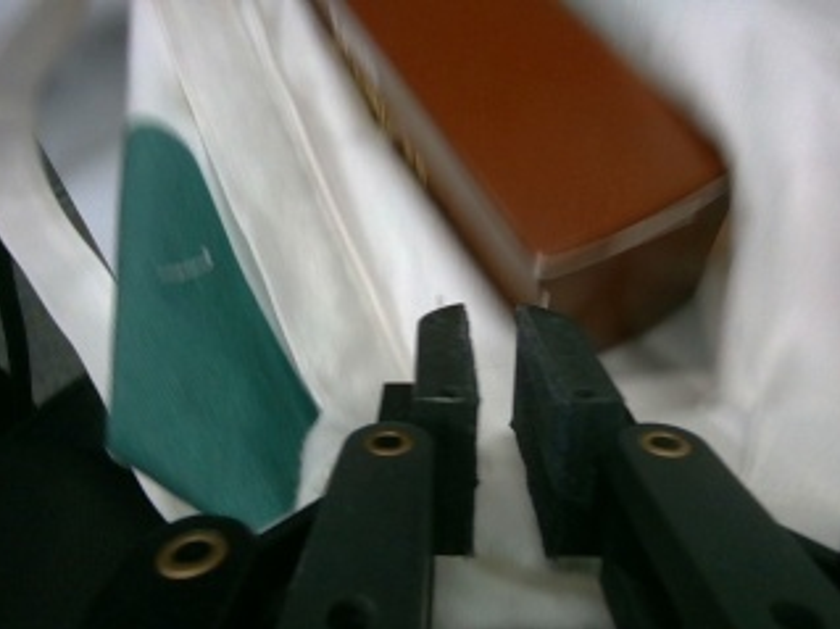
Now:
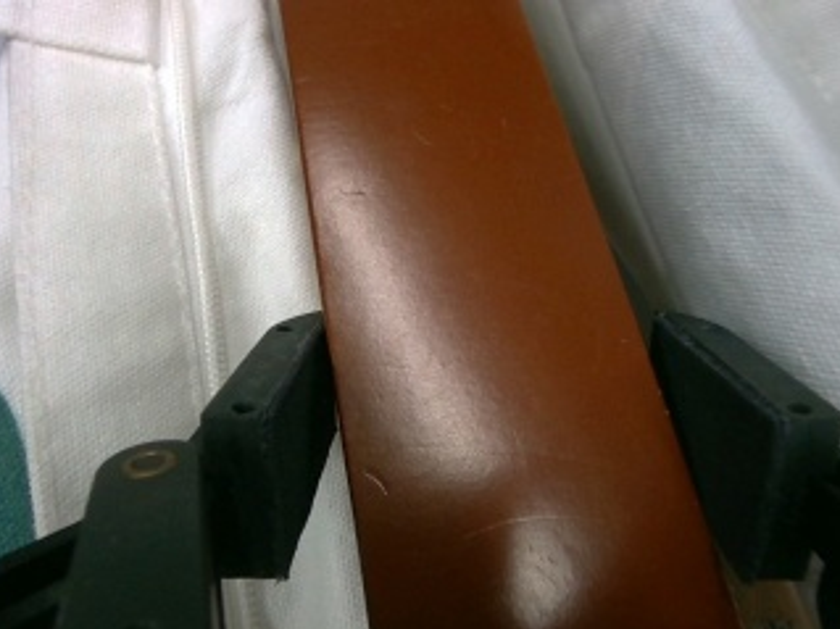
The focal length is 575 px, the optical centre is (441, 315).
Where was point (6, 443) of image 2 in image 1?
[184, 182]
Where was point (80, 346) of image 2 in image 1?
[216, 136]
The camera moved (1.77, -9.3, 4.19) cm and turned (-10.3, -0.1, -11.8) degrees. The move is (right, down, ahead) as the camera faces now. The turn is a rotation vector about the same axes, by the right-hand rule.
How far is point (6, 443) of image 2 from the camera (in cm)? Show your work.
In image 1: (184, 182)
Lens distortion: small
Corrected for the turn = (184, 182) rotated by (10.3, 0.1, 11.8) degrees = (213, 13)
Shift in y = 13 - 443 = -430 px
Pixels from centre = 13 - 315 = -302 px
Depth = (focal length * move down - pixels from centre * move ahead) / shift = (575 * (-9.3) - (-302) * 4.19) / (-430) = (-5347.5 - (-1265.38)) / (-430) = -4082.12 / (-430) = 9.5 cm
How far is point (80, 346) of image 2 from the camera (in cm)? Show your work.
In image 1: (216, 136)
Lens distortion: small
Corrected for the turn = (216, 136) rotated by (10.3, 0.1, 11.8) degrees = (254, -32)
Shift in y = -32 - 346 = -378 px
Pixels from centre = -32 - 315 = -347 px
Depth = (focal length * move down - pixels from centre * move ahead) / shift = (575 * (-9.3) - (-347) * 4.19) / (-378) = (-5347.5 - (-1453.93)) / (-378) = -3893.57 / (-378) = 10.3 cm
